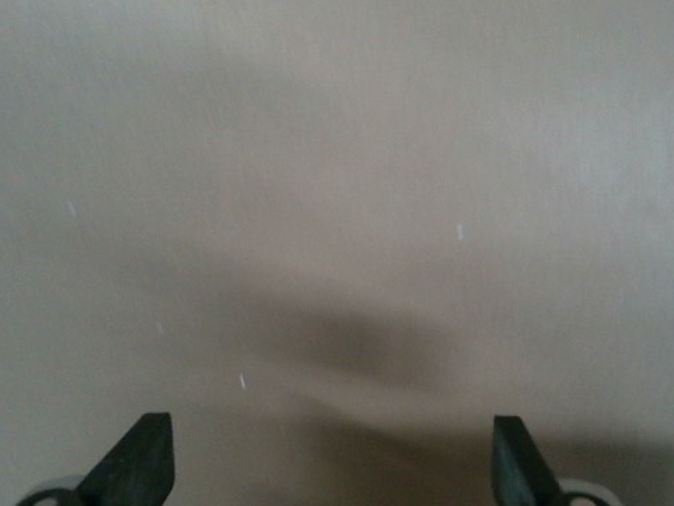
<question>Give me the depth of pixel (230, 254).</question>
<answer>approximately 7.6 inches</answer>
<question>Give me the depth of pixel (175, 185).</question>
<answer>approximately 7.4 inches</answer>
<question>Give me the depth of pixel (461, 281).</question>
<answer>approximately 7.4 inches</answer>
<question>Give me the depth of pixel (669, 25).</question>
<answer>approximately 6.5 inches</answer>
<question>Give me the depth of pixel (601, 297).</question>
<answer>approximately 7.3 inches</answer>
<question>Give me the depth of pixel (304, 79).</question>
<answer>approximately 7.0 inches</answer>
